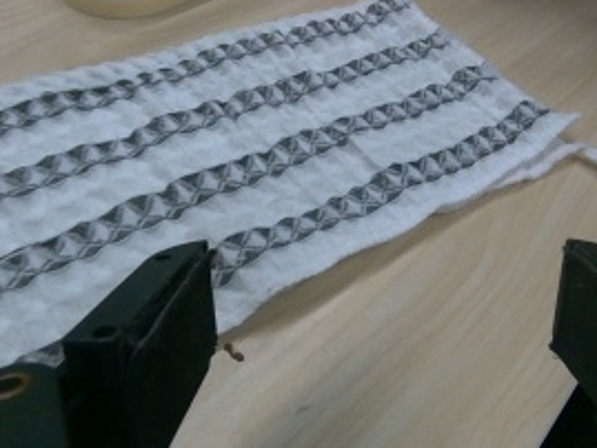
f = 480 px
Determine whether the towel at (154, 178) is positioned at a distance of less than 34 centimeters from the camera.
yes
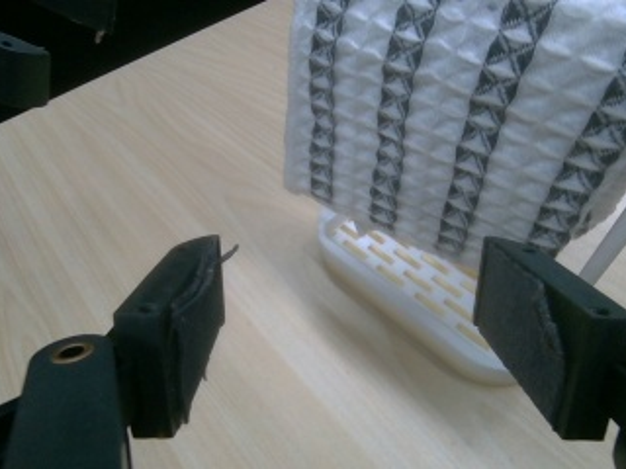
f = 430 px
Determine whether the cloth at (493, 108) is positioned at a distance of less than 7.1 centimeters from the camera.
no
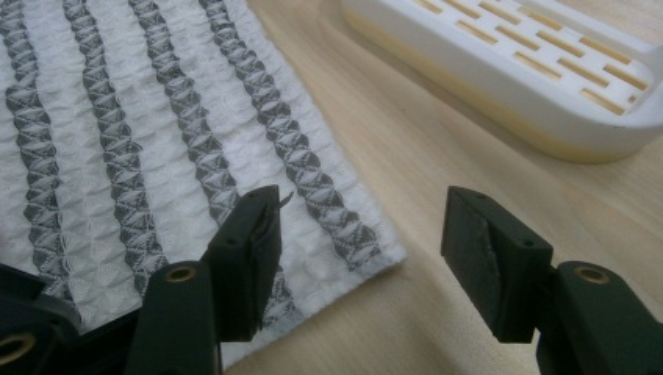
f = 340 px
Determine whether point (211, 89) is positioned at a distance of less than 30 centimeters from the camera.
yes
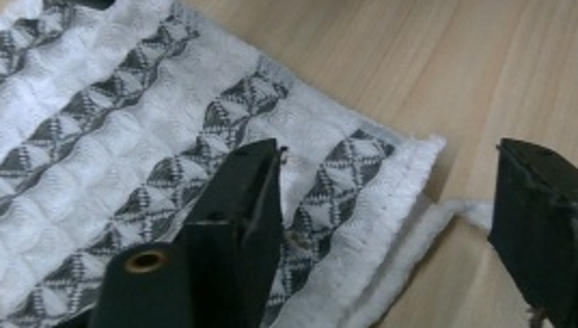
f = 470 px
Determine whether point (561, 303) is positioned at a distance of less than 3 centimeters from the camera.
no
